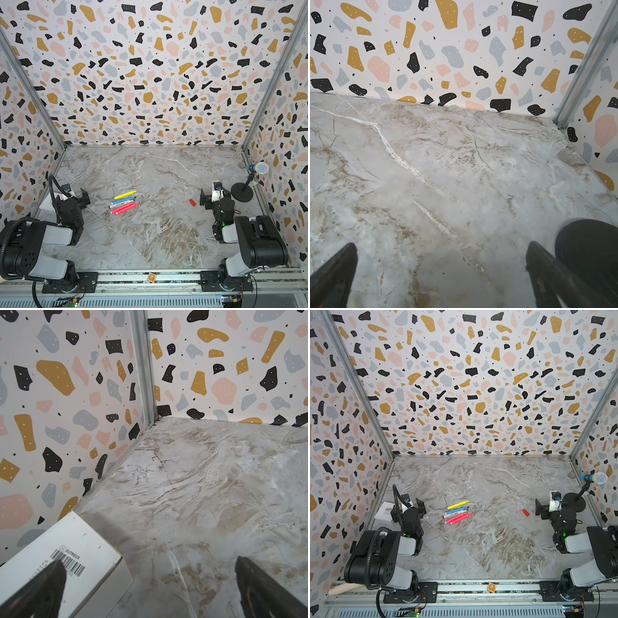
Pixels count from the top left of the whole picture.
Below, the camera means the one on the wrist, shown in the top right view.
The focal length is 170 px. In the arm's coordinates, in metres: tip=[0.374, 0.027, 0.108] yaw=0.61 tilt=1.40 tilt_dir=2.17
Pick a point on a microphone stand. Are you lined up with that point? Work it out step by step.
Microphone stand: at (599, 253)
Spot straight below the gripper: (435, 307)
Gap right in the image: about 0.173 m
Gap up in the image: about 0.045 m
Image right, in the arm's axes = (cos(yaw), sin(yaw)) = (cos(0.61), sin(0.61)) = (0.820, 0.573)
Image up, in the arm's axes = (-sin(yaw), cos(yaw)) = (-0.573, 0.820)
Move = gap right * image right + gap up * image up = 0.173 * (0.820, 0.573) + 0.045 * (-0.573, 0.820) = (0.116, 0.136) m
New position = tip + move = (0.374, 0.027) + (0.116, 0.136) = (0.490, 0.163) m
Distance to move = sqrt(0.116^2 + 0.136^2) = 0.179 m
Lined up (within 0.02 m)? 0.179 >= 0.02, so no
